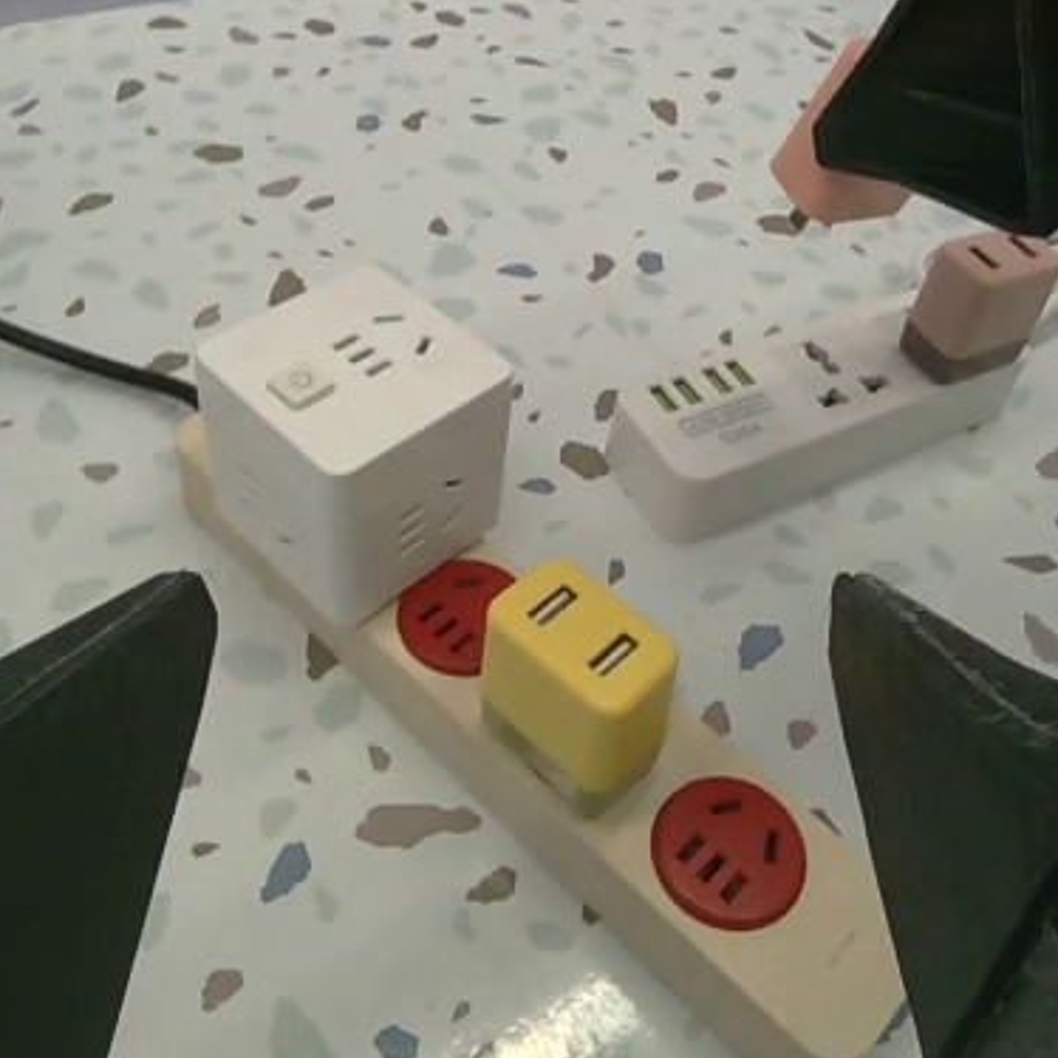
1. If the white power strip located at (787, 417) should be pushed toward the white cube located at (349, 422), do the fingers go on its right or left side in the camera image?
Right
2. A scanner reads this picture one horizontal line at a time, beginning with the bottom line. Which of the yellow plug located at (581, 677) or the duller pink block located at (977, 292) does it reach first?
The yellow plug
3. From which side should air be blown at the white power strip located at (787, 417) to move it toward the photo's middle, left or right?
Right
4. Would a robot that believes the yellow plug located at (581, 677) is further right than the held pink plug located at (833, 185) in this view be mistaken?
Yes
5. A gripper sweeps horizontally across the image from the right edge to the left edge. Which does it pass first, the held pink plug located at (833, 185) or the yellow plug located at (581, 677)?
The held pink plug
